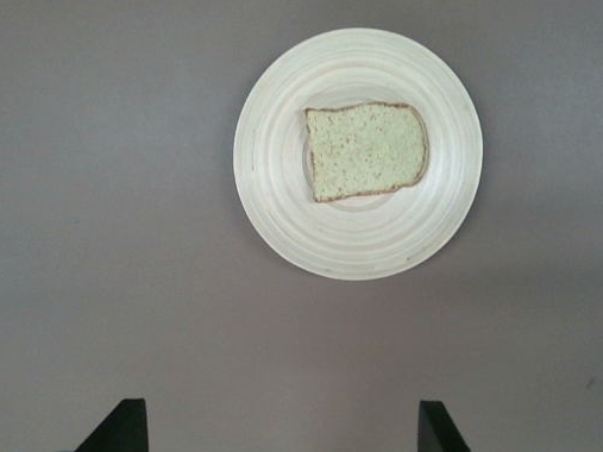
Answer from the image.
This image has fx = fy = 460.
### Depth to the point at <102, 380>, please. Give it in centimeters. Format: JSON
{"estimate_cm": 68.4}

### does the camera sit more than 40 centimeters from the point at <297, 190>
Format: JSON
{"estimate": true}

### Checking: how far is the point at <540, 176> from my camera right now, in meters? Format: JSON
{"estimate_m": 0.581}

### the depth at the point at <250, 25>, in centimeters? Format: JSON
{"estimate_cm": 59.6}

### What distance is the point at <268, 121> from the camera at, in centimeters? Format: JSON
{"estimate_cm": 57.9}

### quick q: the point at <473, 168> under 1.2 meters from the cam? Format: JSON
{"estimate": true}

